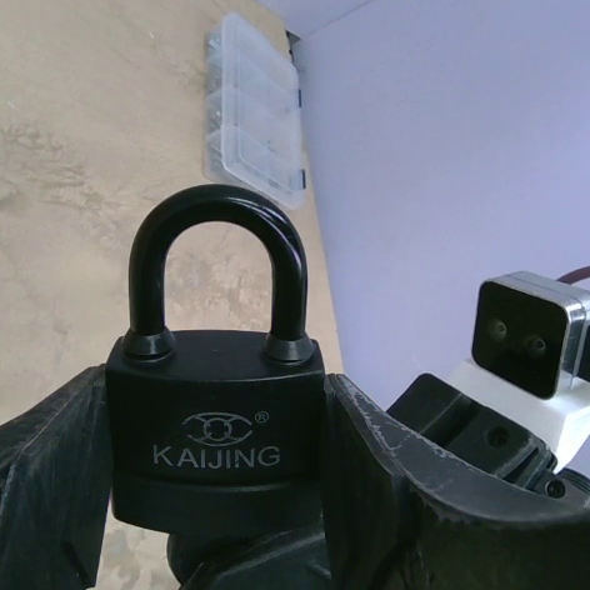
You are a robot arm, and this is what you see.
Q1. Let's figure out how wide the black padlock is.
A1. approx. 51 millimetres

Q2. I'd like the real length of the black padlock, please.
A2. approx. 85 millimetres

